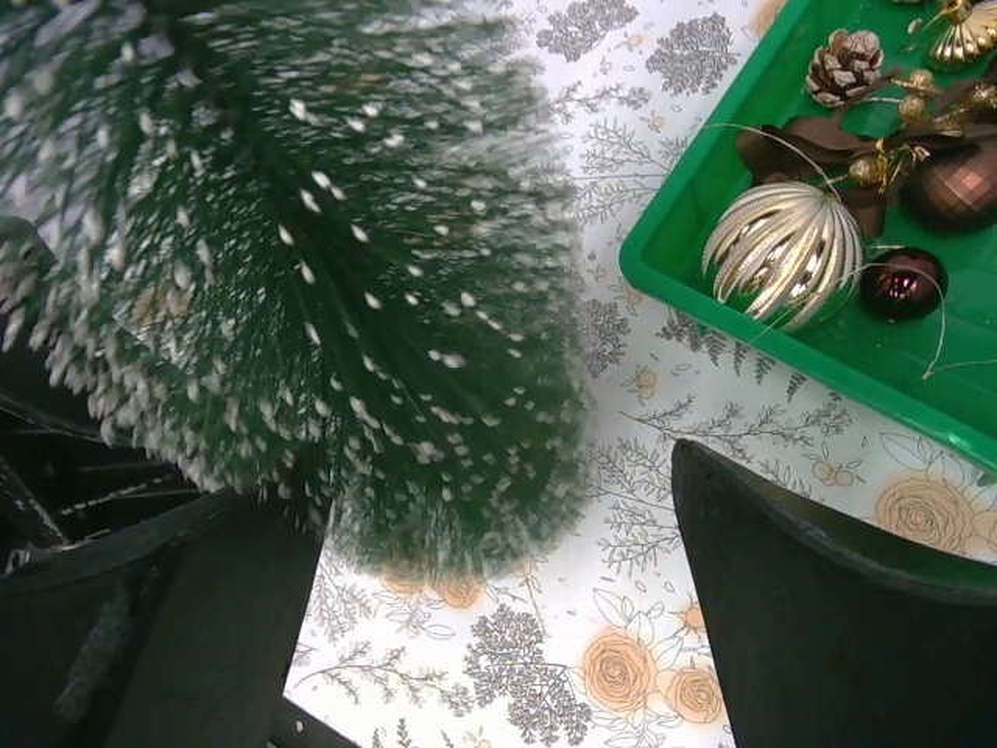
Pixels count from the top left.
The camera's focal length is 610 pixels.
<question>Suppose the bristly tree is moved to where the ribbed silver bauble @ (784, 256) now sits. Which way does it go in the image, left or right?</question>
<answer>right</answer>
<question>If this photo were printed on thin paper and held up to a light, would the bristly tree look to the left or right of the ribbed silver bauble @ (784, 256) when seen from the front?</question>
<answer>left</answer>
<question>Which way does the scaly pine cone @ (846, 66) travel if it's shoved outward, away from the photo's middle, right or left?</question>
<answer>right</answer>
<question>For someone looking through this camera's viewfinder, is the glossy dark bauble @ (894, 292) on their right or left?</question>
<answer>right</answer>
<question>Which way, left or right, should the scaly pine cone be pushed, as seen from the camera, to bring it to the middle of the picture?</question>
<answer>left</answer>
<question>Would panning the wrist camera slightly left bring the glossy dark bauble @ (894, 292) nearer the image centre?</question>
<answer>no</answer>
